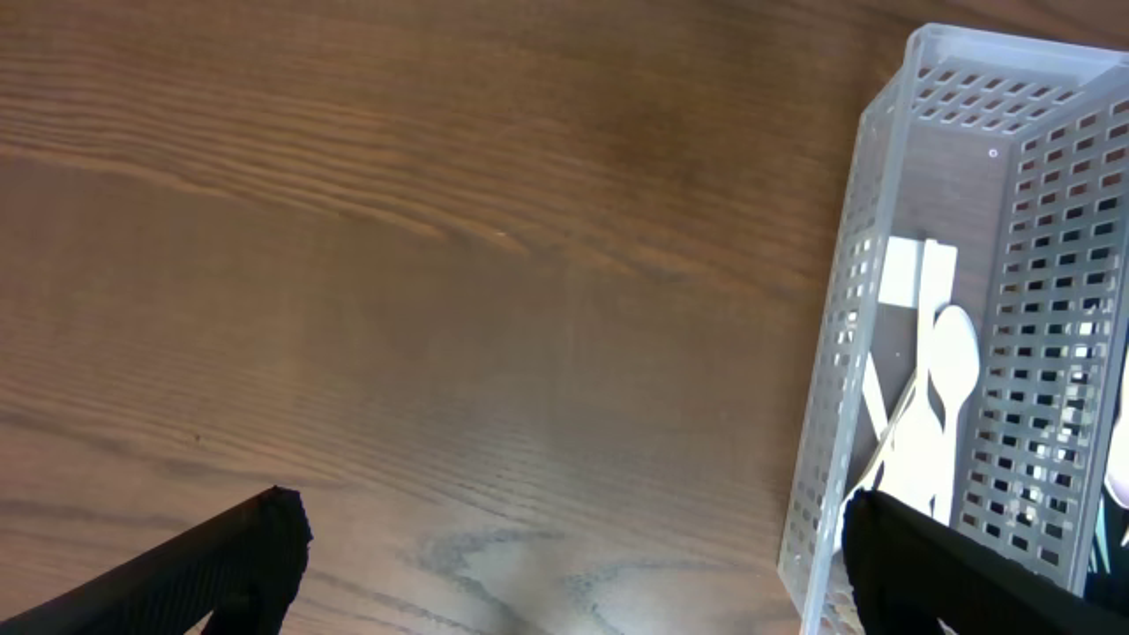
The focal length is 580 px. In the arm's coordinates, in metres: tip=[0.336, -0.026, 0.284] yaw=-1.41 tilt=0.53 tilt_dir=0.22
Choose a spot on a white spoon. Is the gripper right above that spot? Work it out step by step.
White spoon: pixel (955, 364)
Going straight down, the gripper lands at: (580, 398)
Offset right in the picture ≈ 0.241 m
Offset up in the picture ≈ 0.026 m
Picture right, in the arm's axes = (cos(yaw), sin(yaw)) = (cos(-1.41), sin(-1.41)) = (0.160, -0.987)
Picture up, in the arm's axes = (-sin(yaw), cos(yaw)) = (0.987, 0.160)
Move = offset right × picture right + offset up × picture up = 0.241 × (0.160, -0.987) + 0.026 × (0.987, 0.160) = (0.064, -0.234) m
Goal = tip + move = (0.336, -0.026) + (0.064, -0.234) = (0.400, -0.260) m
Length of the move = √(0.064² + (-0.234)²) = 0.243 m
Lined up (within 0.02 m)? 0.243 ≥ 0.02, so no
